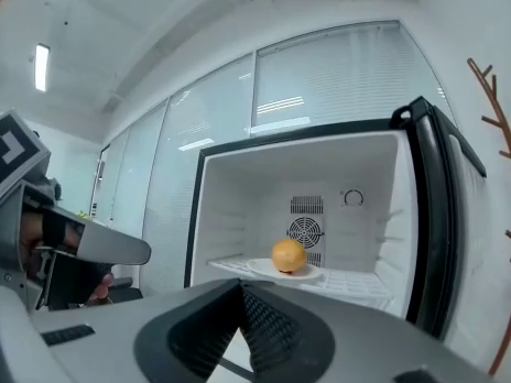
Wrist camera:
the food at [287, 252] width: 0.06 m.
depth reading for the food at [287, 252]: 0.29 m.
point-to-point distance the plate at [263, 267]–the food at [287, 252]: 0.06 m.
